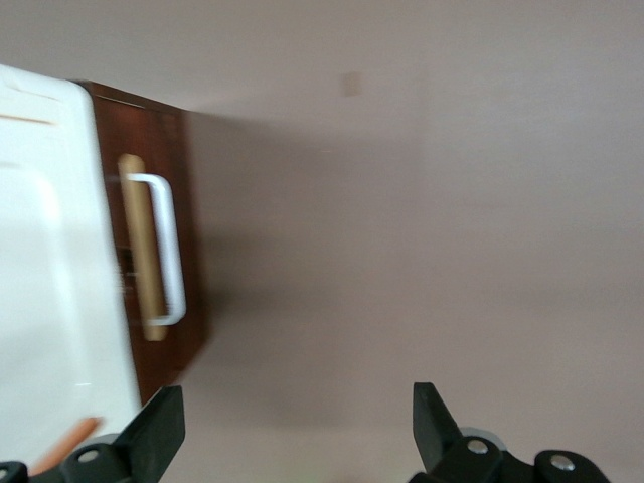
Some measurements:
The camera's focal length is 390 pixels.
How far in front of the end effector tip, along its axis, is the white bar handle seen at (x=169, y=247) (cm)? Answer: 27.0 cm
How far must the end effector travel sideways and vertically to aim directly at the white bar handle seen at (x=169, y=247) (cm)? Answer: left by 15.7 cm, then up by 0.8 cm
